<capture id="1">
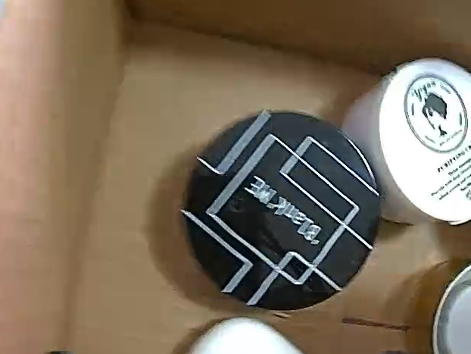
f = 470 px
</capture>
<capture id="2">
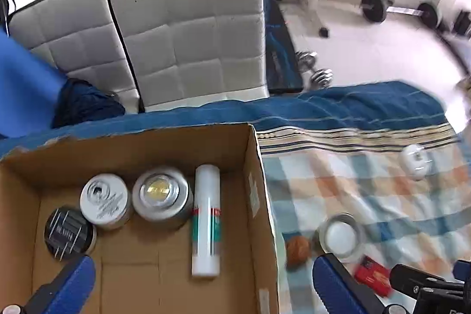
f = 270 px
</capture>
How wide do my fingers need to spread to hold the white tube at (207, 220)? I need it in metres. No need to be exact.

0.03 m.

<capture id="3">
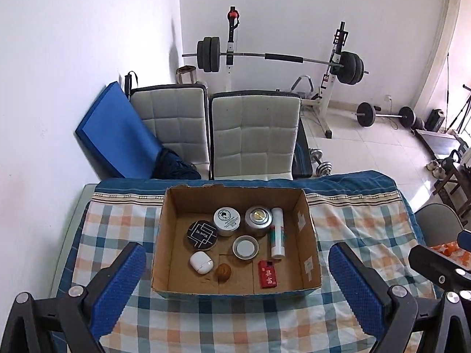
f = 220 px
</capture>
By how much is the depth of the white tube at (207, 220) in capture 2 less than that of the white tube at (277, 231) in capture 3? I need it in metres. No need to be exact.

0.23 m.

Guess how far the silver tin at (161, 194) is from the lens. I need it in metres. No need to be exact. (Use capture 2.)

0.30 m.

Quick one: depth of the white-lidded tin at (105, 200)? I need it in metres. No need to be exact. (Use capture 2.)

0.32 m.

